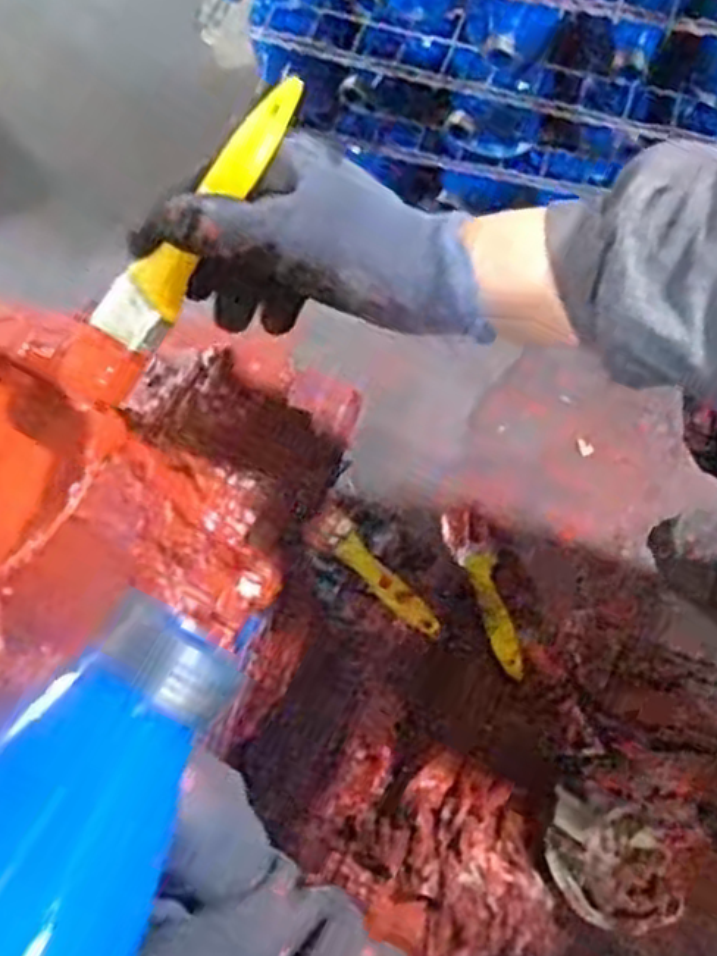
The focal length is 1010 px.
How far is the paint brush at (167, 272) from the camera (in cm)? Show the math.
Edge pixels: (294, 76), (81, 396)
Actual span across the view ~ 17.1 cm
Span in the image = sqrt((294 - 81)**2 + (396 - 76)**2) = 384 px
Distance = focal length * actual span / span in the image = 1010 * 17.1 / 384 = 45.0 cm
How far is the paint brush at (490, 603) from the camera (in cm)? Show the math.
Edge pixels: (457, 508), (514, 680)
Actual span across the view ~ 15.1 cm
Span in the image = sqrt((514 - 457)**2 + (680 - 508)**2) = 181 px
Distance = focal length * actual span / span in the image = 1010 * 15.1 / 181 = 84.3 cm
